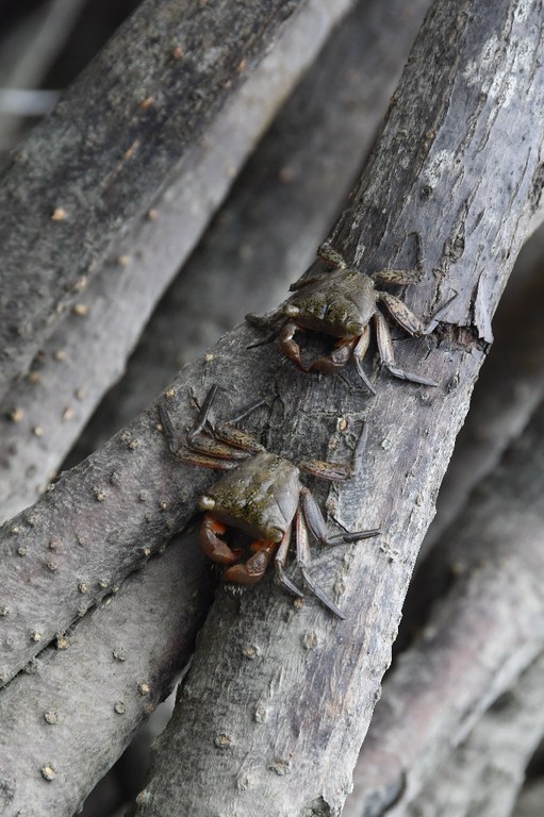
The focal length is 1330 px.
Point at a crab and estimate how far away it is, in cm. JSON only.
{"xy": [259, 500], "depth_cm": 28.1}
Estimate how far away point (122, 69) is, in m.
0.349
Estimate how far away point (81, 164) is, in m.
0.351
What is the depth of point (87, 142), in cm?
35.0
